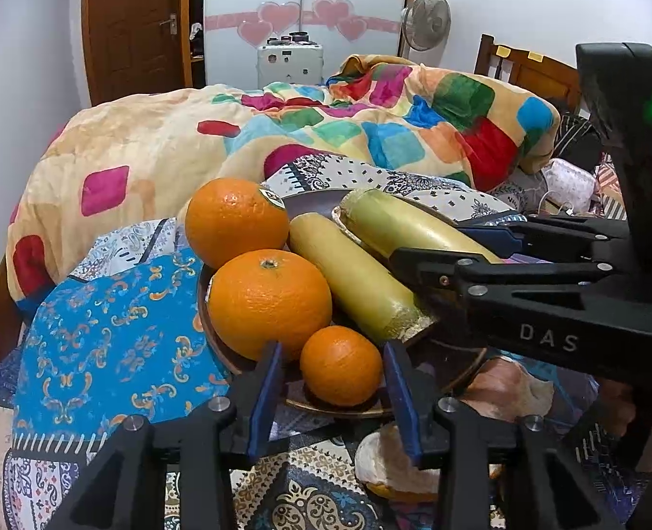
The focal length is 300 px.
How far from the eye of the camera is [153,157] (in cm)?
39.1

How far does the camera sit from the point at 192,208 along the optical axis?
16.1 cm

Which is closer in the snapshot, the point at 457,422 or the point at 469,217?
the point at 457,422

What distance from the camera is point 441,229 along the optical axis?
0.153 m

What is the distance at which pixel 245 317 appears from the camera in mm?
124

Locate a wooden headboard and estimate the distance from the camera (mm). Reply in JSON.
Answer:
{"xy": [527, 68], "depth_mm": 940}

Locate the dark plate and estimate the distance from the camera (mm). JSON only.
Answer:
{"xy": [448, 365], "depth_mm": 138}

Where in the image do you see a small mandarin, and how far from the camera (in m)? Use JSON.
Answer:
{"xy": [340, 366], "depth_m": 0.112}

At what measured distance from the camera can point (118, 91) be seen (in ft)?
5.400

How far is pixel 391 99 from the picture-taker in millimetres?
730

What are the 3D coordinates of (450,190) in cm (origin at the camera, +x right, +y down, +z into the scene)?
(13.1, -8.0, 28.8)

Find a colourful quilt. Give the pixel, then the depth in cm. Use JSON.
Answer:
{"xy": [383, 121], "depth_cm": 56.0}

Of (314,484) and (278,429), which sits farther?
(278,429)

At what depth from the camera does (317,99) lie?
2.747ft

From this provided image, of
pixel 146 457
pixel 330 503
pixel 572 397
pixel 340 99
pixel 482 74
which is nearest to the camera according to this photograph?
pixel 146 457

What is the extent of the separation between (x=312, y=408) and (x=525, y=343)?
90 millimetres

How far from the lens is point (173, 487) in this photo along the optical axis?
10.0 cm

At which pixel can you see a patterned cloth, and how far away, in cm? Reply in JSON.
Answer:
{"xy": [108, 329], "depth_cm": 16.4}

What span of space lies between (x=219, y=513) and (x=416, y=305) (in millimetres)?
125

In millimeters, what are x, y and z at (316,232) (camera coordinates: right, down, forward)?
(-6, -20, 184)

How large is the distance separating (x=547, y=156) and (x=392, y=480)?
82.9 centimetres

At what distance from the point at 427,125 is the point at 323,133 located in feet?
0.821
